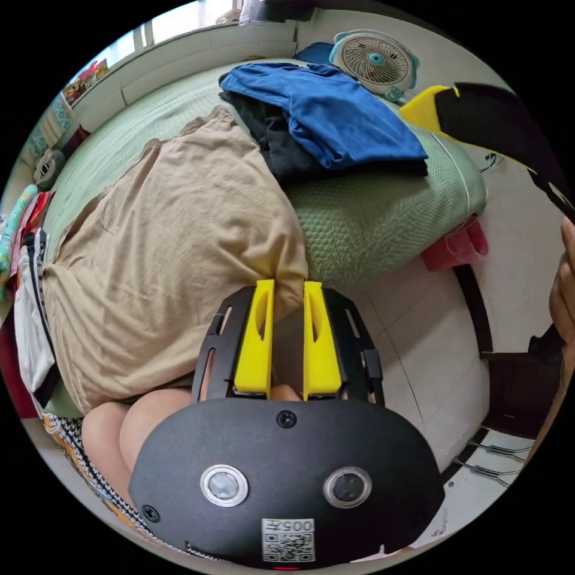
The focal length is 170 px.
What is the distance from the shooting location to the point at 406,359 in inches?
25.65

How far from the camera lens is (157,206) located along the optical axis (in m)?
0.145

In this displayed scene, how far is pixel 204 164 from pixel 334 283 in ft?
0.741

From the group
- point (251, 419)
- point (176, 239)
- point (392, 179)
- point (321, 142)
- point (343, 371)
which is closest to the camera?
point (251, 419)

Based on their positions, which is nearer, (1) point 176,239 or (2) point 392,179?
(1) point 176,239

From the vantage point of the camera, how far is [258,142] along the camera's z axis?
0.166 meters

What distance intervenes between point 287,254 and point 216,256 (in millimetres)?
66

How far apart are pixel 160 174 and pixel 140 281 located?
0.146 m

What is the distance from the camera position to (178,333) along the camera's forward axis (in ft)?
0.469

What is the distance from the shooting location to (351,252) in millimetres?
179

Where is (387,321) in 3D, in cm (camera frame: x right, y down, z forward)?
(43.0, 13.3, 67.3)

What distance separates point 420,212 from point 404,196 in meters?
0.042

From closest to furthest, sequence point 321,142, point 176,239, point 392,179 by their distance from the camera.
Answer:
point 321,142 < point 176,239 < point 392,179

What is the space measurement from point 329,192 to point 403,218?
0.118 m

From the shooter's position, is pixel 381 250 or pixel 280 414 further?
pixel 381 250

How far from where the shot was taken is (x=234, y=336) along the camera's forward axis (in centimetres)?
8.0

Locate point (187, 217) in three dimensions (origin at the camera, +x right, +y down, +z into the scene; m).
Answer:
(-0.107, -0.076, 0.145)

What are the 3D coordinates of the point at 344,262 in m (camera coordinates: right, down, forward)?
(0.059, -0.033, 0.181)

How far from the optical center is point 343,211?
0.556 ft

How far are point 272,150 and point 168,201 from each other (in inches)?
5.13

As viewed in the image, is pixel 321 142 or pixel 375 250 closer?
pixel 321 142

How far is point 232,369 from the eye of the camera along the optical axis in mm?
66

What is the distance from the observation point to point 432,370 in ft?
2.143
